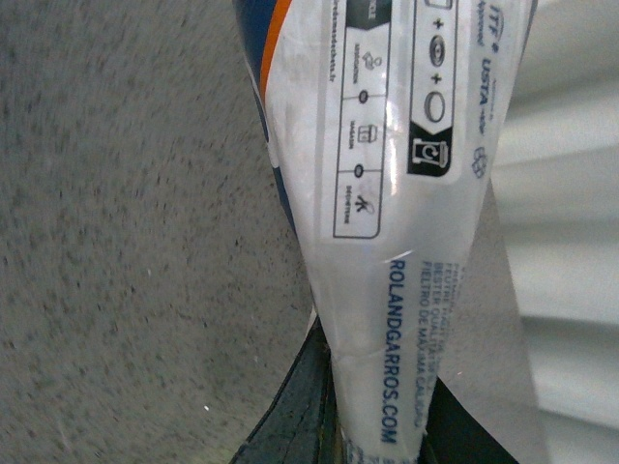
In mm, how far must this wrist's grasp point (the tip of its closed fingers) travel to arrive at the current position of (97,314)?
112

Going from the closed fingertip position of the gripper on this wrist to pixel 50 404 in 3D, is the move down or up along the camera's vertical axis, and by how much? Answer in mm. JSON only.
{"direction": "down", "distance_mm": 43}

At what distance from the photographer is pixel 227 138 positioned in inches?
8.13

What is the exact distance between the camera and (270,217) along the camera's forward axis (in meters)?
0.22

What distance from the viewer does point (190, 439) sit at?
7.33 inches

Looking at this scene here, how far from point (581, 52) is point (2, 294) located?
1.515ft

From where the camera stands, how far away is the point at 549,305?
45.5 cm

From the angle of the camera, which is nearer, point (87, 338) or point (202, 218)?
point (87, 338)

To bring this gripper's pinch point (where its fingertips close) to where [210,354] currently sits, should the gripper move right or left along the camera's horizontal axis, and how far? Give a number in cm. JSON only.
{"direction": "left", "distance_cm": 5.8}

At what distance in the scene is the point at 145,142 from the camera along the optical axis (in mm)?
175

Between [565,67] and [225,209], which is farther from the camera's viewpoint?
[565,67]

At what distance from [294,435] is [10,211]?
0.460 feet

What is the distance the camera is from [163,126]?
18.2 cm

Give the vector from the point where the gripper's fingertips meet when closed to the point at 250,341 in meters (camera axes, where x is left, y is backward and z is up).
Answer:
(0.040, -0.111, -0.035)

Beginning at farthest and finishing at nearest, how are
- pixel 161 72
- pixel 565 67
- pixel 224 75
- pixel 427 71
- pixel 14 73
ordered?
1. pixel 565 67
2. pixel 224 75
3. pixel 161 72
4. pixel 14 73
5. pixel 427 71

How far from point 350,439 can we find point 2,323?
0.454 ft

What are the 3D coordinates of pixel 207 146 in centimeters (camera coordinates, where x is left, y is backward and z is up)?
(5.3, -19.8, 4.6)

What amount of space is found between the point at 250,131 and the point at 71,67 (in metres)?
0.09

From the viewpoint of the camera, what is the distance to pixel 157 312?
175mm

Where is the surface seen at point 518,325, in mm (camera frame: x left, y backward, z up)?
(-269, -493, -114)

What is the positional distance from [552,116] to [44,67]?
17.26 inches

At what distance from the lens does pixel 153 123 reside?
178mm

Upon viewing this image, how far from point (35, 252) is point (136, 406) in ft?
0.26

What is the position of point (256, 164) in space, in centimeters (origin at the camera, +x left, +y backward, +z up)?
(3.0, -21.9, 4.1)

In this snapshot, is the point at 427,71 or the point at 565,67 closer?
the point at 427,71

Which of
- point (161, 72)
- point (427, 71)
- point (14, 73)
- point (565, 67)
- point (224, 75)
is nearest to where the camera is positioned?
point (427, 71)

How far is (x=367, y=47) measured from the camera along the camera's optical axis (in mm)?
57
